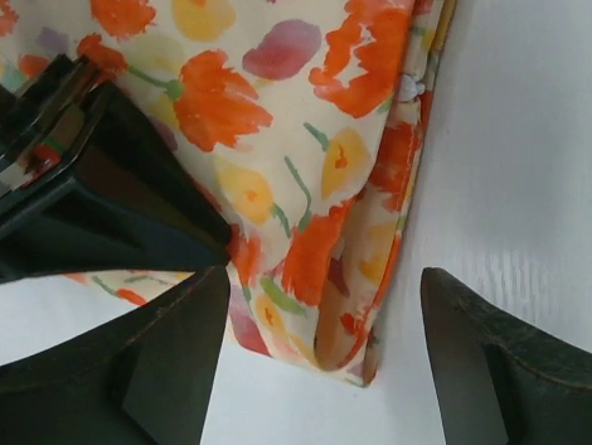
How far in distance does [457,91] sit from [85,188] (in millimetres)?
139

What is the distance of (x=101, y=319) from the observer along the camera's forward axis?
0.321 m

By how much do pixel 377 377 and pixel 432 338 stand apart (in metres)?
0.096

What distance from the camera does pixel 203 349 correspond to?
128 millimetres

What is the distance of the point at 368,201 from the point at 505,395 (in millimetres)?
125

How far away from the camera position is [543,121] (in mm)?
154

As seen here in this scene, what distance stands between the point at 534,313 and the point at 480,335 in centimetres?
10.3

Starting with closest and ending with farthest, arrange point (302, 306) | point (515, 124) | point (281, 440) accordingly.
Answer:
point (515, 124), point (302, 306), point (281, 440)

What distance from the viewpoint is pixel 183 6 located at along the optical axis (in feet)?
0.679

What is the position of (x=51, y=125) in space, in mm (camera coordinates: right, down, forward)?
(-87, -35, 183)

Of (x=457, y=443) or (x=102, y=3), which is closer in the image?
(x=457, y=443)

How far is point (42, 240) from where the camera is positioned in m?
0.206

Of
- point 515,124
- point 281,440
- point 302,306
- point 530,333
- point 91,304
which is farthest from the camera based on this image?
point 91,304

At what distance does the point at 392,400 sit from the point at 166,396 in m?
0.142

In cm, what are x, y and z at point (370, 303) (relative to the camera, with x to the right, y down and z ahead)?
(3.2, 3.4, 20.5)

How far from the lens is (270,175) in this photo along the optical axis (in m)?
0.214

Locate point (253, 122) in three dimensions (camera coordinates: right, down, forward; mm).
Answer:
(-17, -42, 209)

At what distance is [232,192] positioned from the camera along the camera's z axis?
22.8 cm

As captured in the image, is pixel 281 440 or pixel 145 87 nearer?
pixel 145 87

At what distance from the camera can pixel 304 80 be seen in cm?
19.1

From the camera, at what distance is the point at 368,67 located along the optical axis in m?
0.172

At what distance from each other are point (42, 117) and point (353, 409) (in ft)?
0.586
